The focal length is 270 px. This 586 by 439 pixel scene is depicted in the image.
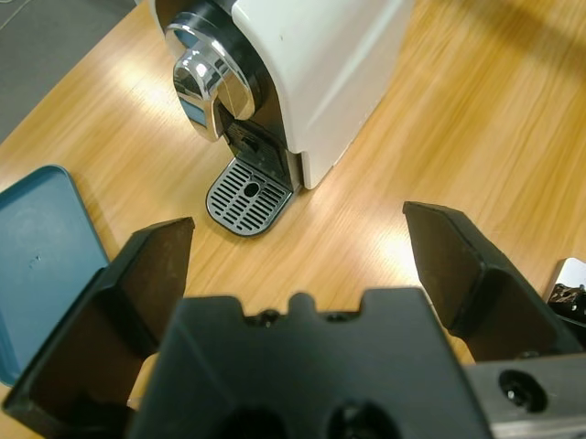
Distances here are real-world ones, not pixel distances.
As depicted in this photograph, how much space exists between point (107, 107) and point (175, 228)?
393 mm

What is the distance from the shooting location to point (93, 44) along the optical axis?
56.74 inches

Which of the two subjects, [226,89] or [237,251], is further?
[237,251]

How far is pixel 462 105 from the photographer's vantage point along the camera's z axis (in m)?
0.347

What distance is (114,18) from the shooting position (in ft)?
4.866

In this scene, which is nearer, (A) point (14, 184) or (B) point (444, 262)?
(B) point (444, 262)

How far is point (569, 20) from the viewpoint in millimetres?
373

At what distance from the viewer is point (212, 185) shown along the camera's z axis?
31.1 cm

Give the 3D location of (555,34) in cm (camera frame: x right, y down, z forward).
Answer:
(36.8, -29.2, 36.8)

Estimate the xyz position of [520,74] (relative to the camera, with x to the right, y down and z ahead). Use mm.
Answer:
(295, -217, 353)

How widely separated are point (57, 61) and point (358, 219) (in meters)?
2.013

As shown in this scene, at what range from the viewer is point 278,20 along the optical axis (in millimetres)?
133

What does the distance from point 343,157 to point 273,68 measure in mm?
208

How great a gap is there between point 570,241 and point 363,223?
230 mm

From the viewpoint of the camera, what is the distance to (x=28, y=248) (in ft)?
1.087

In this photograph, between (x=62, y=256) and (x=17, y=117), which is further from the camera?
(x=17, y=117)

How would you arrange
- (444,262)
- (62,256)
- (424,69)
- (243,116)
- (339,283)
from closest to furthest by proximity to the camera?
(444,262), (243,116), (339,283), (62,256), (424,69)

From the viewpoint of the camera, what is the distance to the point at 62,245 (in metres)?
0.330

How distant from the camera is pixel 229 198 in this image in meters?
0.307

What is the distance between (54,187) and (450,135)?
1.676 ft

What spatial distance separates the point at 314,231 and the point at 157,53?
0.359 m

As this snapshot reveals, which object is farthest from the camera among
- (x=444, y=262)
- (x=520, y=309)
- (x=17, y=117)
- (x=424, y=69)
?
(x=17, y=117)

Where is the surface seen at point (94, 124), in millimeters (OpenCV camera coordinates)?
(-283, -156, 373)
